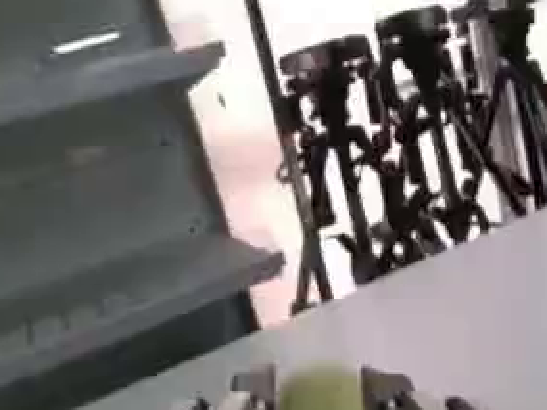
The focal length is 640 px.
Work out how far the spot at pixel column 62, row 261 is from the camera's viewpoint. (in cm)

approximately 126.3 centimeters

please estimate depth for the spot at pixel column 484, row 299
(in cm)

approximately 52.7 centimeters

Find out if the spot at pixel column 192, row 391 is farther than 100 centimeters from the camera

no

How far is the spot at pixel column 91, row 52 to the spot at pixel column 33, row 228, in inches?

approximately 14.9 inches

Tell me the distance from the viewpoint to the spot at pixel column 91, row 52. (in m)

approximately 1.312 meters

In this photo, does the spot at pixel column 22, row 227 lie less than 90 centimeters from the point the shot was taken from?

no

